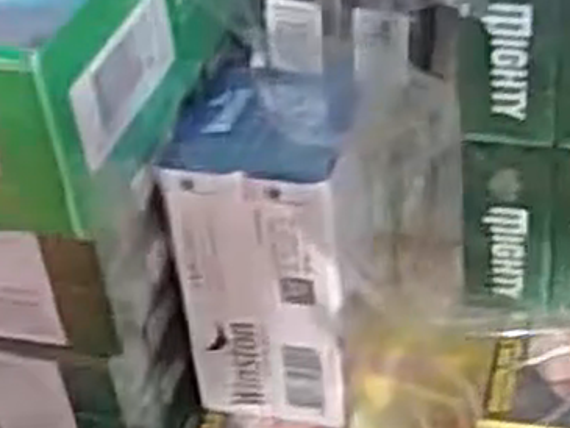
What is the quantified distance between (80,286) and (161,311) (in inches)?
1.62

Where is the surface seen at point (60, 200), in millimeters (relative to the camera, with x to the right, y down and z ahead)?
(-47, -3, 267)

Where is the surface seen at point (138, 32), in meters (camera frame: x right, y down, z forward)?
(-0.033, -0.042, 0.289)

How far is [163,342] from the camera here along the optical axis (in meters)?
0.345

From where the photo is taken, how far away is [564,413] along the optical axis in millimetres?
285

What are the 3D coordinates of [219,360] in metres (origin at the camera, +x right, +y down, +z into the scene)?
(-0.018, 0.041, 0.347)

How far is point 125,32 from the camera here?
283 millimetres

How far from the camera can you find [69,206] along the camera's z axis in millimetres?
269

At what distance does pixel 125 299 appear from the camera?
1.019 ft

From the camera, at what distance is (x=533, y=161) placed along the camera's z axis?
0.931 feet

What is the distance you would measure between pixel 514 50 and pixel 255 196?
76mm

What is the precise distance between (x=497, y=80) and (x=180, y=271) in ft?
0.344

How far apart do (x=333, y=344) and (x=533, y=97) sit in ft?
0.312

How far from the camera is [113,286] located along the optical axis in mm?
304

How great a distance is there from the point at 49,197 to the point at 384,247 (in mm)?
142

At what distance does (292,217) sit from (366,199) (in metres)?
0.024

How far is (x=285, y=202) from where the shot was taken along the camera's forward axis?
30.4cm

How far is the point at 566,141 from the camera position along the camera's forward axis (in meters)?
0.277
